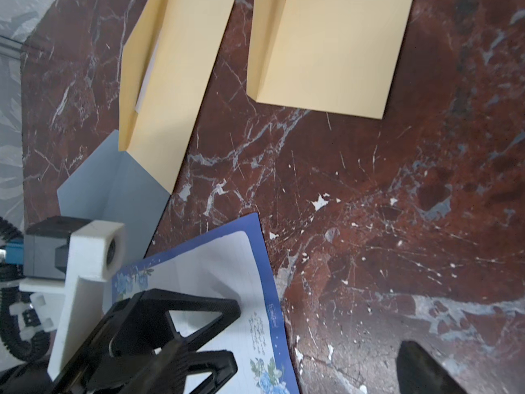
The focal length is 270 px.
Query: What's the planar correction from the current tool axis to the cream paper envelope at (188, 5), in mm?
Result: left 109 mm / up 125 mm
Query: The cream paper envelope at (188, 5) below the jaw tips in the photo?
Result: no
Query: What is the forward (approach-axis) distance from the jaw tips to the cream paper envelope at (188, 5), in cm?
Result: 27.4 cm
